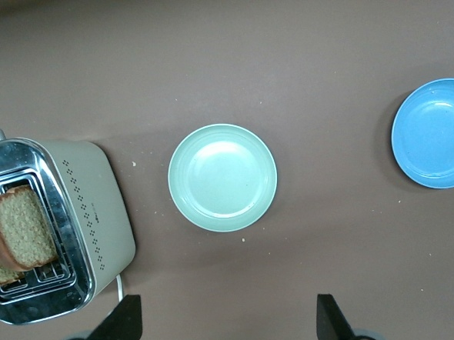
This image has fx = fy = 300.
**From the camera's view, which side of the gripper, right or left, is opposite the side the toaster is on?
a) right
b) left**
a

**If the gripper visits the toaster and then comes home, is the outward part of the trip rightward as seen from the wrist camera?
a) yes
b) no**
b

